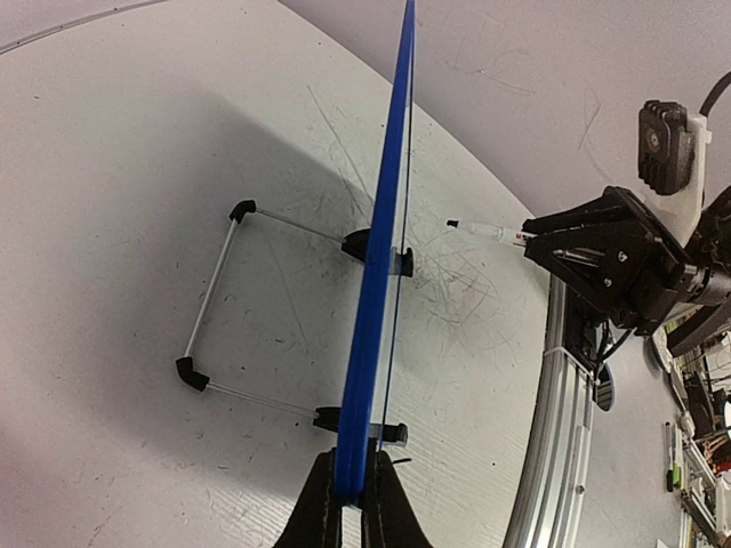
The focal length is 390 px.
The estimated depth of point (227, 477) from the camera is 8 inches.
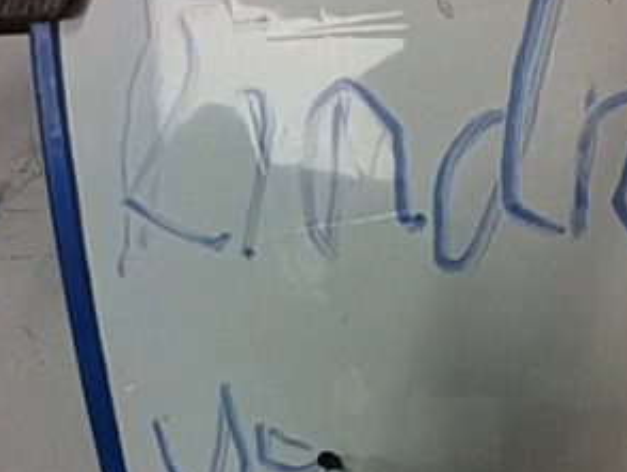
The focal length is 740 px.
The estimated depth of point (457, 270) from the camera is 5 inches.
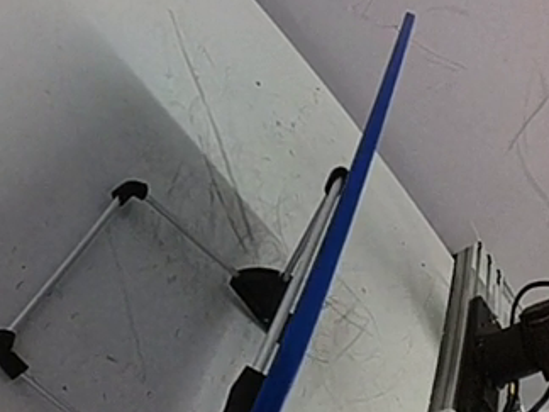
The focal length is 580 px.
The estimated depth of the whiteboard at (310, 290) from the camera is 5 inches.
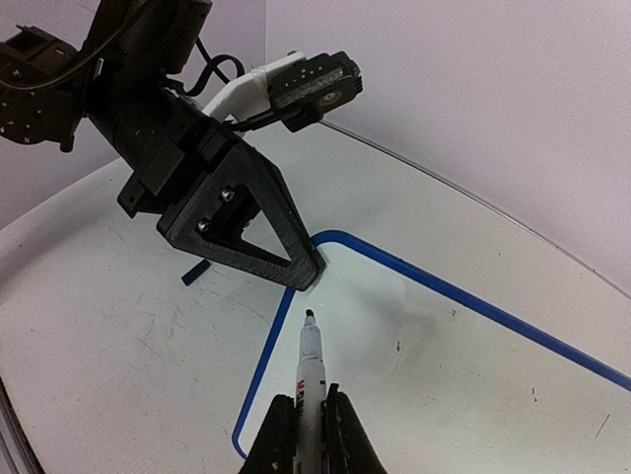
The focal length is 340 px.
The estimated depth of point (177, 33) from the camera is 7 inches.
